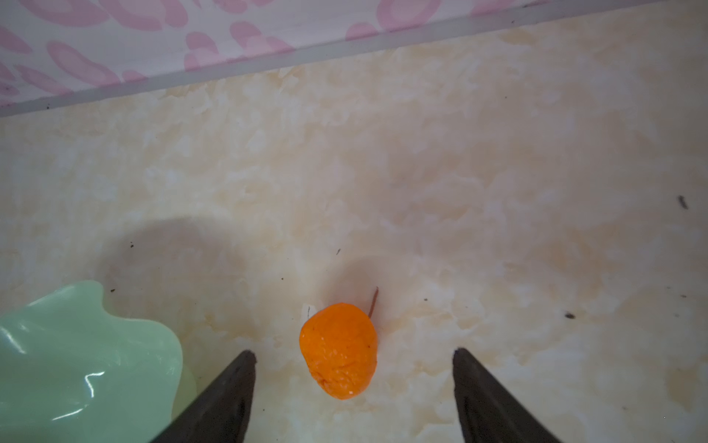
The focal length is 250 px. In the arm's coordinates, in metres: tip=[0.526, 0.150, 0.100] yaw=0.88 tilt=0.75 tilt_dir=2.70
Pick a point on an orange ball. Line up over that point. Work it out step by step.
Orange ball: pixel (337, 336)
Where the gripper would land: (368, 338)
Offset right in the picture: about -0.018 m
Offset up in the picture: about 0.001 m
Picture right, in the arm's axes = (cos(yaw), sin(yaw)) = (cos(0.88), sin(0.88)) = (0.637, 0.771)
Picture up, in the arm's axes = (-sin(yaw), cos(yaw)) = (-0.771, 0.637)
Move = offset right * picture right + offset up * picture up = -0.018 * (0.637, 0.771) + 0.001 * (-0.771, 0.637) = (-0.012, -0.013) m
New position = tip + move = (0.526, 0.150) + (-0.012, -0.013) = (0.514, 0.137) m
Length of the move = sqrt((-0.012)^2 + (-0.013)^2) = 0.018 m
Lined up before moving (within 0.02 m)? 0.018 < 0.02, so yes
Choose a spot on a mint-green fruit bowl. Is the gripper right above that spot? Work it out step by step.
Mint-green fruit bowl: pixel (92, 368)
Where the gripper would land: (368, 338)
Offset right in the picture: about -0.227 m
Offset up in the picture: about -0.030 m
Picture right, in the arm's axes = (cos(yaw), sin(yaw)) = (cos(0.88), sin(0.88)) = (0.637, 0.771)
Picture up, in the arm's axes = (-sin(yaw), cos(yaw)) = (-0.771, 0.637)
Move = offset right * picture right + offset up * picture up = -0.227 * (0.637, 0.771) + (-0.030) * (-0.771, 0.637) = (-0.121, -0.194) m
New position = tip + move = (0.526, 0.150) + (-0.121, -0.194) = (0.405, -0.044) m
Length of the move = sqrt((-0.121)^2 + (-0.194)^2) = 0.229 m
Lined up (within 0.02 m)? 0.229 >= 0.02, so no
